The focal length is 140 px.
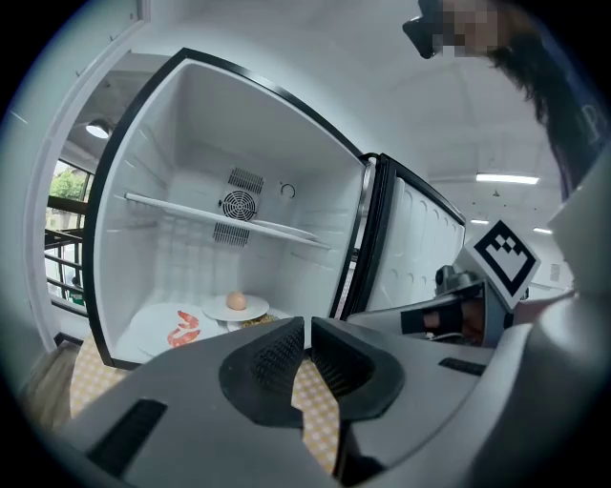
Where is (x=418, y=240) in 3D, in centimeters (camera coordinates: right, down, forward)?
(25.9, -0.9, 28.6)

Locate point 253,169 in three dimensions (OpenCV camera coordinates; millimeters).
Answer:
(-138, -195, 333)

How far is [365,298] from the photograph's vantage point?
246 millimetres

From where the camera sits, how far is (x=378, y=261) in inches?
9.80

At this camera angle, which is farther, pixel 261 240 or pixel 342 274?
pixel 261 240

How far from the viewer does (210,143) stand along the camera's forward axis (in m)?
0.25

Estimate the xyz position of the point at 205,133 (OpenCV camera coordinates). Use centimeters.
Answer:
(-21.0, -23.0, 21.7)

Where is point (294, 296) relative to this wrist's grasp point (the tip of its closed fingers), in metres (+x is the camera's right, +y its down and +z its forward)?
(-0.041, 0.086, 0.258)

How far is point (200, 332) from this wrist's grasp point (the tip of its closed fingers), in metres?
0.23

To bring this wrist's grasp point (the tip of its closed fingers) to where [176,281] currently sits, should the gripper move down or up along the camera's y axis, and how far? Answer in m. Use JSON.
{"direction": "down", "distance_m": 0.033}

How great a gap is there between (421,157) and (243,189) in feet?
12.88

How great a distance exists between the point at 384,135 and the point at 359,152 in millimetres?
2290

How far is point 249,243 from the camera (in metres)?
0.36

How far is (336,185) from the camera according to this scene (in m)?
0.32

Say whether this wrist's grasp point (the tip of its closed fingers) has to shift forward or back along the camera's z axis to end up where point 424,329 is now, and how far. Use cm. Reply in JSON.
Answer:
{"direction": "back", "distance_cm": 2.6}

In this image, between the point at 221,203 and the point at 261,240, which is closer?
the point at 221,203

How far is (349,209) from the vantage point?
286 mm

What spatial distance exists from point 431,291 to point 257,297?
1.570 ft

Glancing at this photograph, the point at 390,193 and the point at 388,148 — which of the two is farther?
the point at 388,148

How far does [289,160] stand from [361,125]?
1.85m

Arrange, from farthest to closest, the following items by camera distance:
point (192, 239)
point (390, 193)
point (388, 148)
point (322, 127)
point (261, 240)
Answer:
point (388, 148), point (261, 240), point (192, 239), point (390, 193), point (322, 127)

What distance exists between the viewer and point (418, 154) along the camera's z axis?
7.997ft

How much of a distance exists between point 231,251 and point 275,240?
0.12m

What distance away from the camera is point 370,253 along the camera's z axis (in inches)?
9.78

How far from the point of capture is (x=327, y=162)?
0.29 m

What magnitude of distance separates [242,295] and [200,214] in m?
0.21

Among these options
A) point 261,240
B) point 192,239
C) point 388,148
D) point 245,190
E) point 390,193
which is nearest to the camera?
point 390,193
